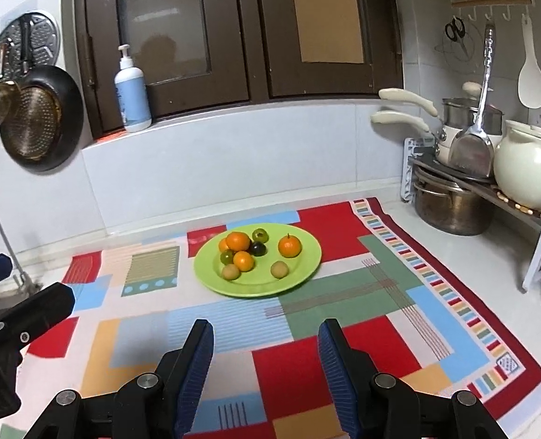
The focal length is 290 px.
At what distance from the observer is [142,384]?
0.067m

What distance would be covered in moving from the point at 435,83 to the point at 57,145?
86.0cm

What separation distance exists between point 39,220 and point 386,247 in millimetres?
767

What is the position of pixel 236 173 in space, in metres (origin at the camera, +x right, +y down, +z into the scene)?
(-0.072, -0.096, 0.594)

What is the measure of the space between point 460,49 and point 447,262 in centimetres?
49.0

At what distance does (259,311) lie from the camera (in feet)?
1.288

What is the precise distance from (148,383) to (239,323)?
322mm

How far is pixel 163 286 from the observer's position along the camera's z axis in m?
0.464

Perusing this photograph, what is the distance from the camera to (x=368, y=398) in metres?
0.067

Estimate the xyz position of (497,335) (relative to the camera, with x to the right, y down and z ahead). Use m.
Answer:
(0.321, 0.151, 0.282)

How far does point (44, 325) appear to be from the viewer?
92 millimetres

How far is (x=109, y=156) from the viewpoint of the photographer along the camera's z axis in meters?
0.514

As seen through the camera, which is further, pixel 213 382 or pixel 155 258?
pixel 155 258

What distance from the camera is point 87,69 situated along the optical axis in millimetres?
466

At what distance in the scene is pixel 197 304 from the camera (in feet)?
1.372

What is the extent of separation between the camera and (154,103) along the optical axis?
553 mm

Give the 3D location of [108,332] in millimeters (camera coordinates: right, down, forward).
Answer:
(-252, 169, 366)

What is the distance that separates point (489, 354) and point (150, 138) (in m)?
0.672

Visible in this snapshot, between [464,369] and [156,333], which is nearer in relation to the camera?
[464,369]

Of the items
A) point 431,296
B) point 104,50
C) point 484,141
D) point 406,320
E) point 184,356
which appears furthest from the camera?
point 104,50

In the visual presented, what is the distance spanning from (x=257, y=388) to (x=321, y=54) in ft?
2.205

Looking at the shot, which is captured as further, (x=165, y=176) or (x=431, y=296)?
(x=165, y=176)

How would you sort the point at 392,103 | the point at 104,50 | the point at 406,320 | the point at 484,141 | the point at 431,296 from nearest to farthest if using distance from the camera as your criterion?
the point at 406,320
the point at 431,296
the point at 484,141
the point at 104,50
the point at 392,103
